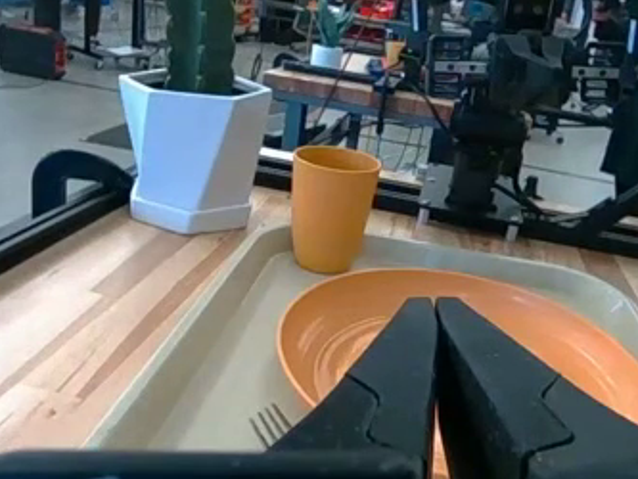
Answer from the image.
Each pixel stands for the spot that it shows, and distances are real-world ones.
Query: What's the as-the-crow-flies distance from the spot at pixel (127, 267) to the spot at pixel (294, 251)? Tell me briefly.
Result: Roughly 152 mm.
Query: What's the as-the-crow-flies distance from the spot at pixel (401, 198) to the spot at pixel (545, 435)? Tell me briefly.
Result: Roughly 711 mm.
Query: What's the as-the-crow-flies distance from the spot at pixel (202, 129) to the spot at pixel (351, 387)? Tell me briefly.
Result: Roughly 525 mm.
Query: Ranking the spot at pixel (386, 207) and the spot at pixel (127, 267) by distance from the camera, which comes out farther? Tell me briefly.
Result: Probably the spot at pixel (386, 207).
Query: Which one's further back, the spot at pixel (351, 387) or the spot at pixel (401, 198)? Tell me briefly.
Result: The spot at pixel (401, 198) is the more distant one.
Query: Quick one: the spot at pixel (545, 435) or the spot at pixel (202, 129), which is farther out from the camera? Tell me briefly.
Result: The spot at pixel (202, 129).
